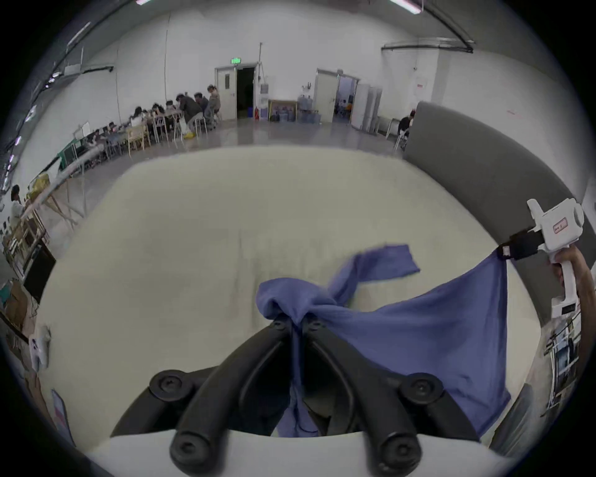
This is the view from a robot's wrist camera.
> So how far is pixel (152,186) from pixel (201,132)? Measure in feet.
14.6
> So how far is pixel (298,138) from pixel (227,289)? Measure in feet.
12.9
> So how far is pixel (345,123) from pixel (165,122)? Measure in feet.
21.9
> As seen in the photo, which lies farther from the camera: pixel (345,123) or pixel (165,122)?
pixel (345,123)
> How much more depth does pixel (199,100) have than pixel (152,186)? Measure in feet.
8.1
> Has pixel (201,132) got more than 8 ft of space between it and the camera?
yes
> the depth at pixel (227,289)? Measure in feet.
1.0
